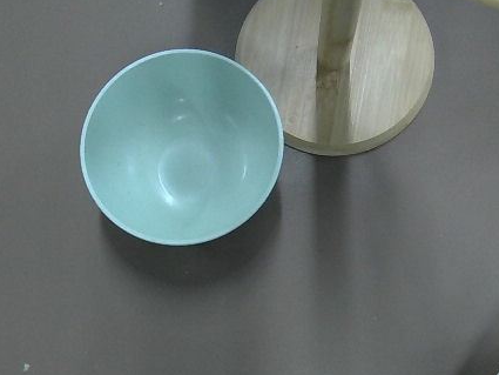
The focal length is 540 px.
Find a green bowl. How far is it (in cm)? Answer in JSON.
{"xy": [183, 145], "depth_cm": 40.4}
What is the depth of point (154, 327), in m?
0.394
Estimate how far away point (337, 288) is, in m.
0.391
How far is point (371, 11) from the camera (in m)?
0.413
